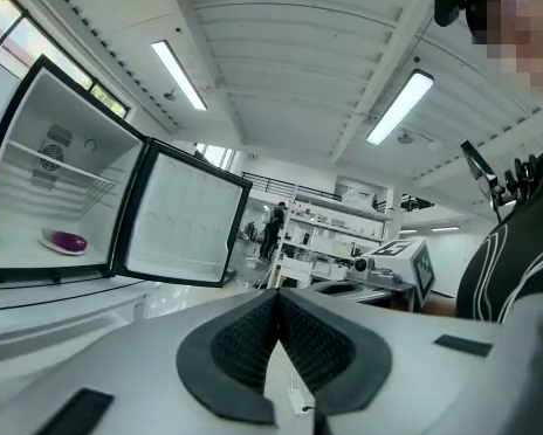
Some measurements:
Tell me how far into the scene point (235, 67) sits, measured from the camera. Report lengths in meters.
1.79
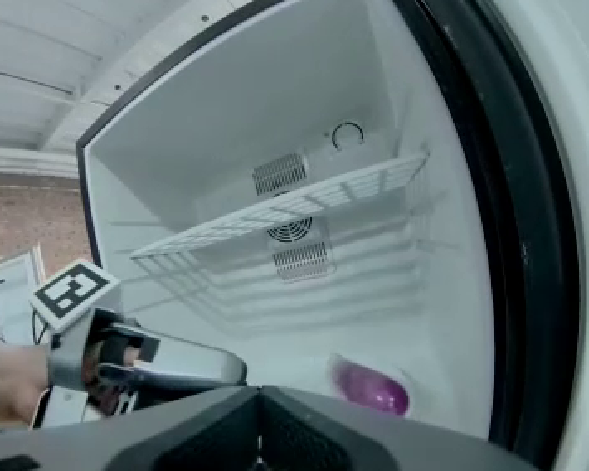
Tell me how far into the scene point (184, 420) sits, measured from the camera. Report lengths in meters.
0.06
